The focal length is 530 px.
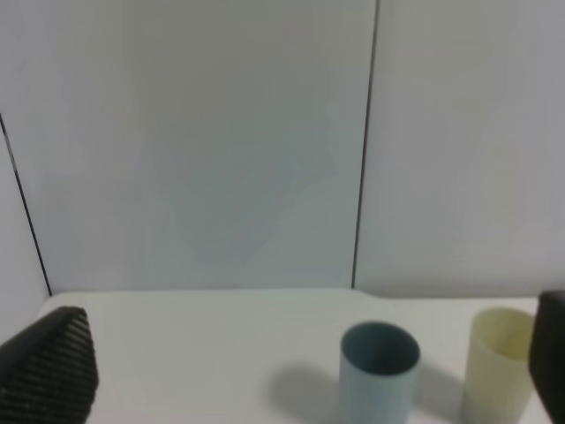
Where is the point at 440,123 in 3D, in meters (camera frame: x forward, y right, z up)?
(0.603, 0.171, 0.103)

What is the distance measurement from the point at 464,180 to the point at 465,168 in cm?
1.6

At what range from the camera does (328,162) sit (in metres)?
0.623

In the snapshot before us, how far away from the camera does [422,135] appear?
24.00 inches

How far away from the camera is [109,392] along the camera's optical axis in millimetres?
529

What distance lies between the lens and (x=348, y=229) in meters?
0.668

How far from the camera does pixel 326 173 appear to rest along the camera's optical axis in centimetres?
63.0

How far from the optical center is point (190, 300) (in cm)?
67.4

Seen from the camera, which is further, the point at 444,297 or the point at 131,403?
the point at 444,297

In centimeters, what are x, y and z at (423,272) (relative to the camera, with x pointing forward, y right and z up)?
(70.4, 17.8, -7.5)

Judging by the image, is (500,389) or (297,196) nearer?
(500,389)

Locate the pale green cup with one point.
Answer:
(500, 362)

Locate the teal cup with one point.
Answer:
(380,371)

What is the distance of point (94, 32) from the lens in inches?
21.25

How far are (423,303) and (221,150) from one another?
322 mm

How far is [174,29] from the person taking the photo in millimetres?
540

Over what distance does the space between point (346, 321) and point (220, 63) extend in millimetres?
330

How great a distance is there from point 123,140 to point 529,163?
467 mm

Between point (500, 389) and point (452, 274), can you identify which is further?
point (452, 274)
